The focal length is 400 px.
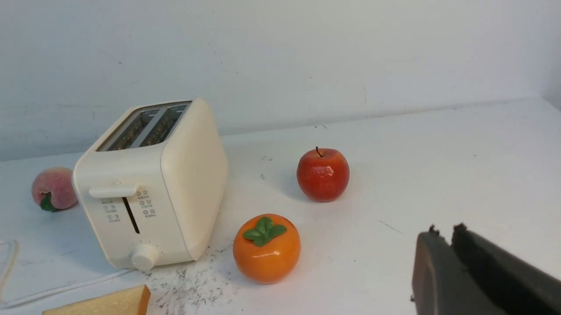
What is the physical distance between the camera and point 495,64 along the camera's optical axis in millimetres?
772

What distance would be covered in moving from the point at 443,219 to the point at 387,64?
1.232 ft

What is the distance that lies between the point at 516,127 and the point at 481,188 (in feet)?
0.695

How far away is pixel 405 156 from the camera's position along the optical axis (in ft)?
2.252

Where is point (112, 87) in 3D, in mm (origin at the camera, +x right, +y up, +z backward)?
(-380, 168, -862)

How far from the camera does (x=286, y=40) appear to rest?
777 mm

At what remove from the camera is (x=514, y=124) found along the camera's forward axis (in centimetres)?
72.1

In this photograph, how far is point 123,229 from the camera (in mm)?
480

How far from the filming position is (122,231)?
481mm

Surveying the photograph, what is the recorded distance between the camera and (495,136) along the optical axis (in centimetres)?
69.4

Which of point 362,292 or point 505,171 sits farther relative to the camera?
point 505,171

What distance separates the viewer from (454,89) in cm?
80.5

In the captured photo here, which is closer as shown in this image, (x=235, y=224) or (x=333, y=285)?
(x=333, y=285)

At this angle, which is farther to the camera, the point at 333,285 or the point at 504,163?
the point at 504,163

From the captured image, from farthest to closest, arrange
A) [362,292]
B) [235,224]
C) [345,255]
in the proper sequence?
[235,224] → [345,255] → [362,292]

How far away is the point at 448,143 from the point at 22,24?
86.1 cm

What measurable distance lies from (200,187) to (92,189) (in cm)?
13.0

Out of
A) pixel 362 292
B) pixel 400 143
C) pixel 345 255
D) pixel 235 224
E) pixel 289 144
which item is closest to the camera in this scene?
pixel 362 292

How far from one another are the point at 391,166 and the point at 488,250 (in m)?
0.580

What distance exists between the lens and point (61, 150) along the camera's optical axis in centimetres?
95.8

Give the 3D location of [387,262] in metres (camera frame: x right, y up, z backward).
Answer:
(0.118, -0.118, -0.477)

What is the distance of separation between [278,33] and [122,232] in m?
0.479

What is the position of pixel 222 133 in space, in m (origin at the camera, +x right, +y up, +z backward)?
(-0.150, 0.071, -0.898)
